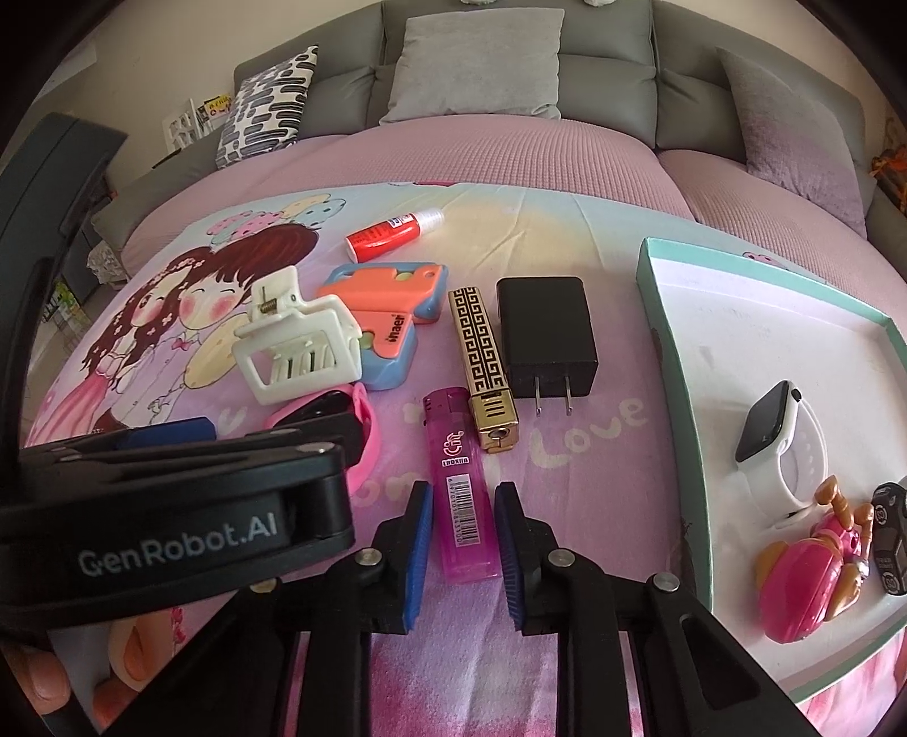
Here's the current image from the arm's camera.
The gold-and-black patterned rectangular lighter located at (492, 405), when compared with the tray located at (738, 326) in the photo, sits on the left.
Carrying the magenta lighter located at (464, 523) to the tray located at (738, 326) means a horizontal move to the right in the frame.
In image terms, the vertical direction the gold-and-black patterned rectangular lighter located at (492, 405) must move to reach the magenta lighter located at (464, 523) is down.
In image terms, the vertical direction the magenta lighter located at (464, 523) must move to reach the tray located at (738, 326) is up.
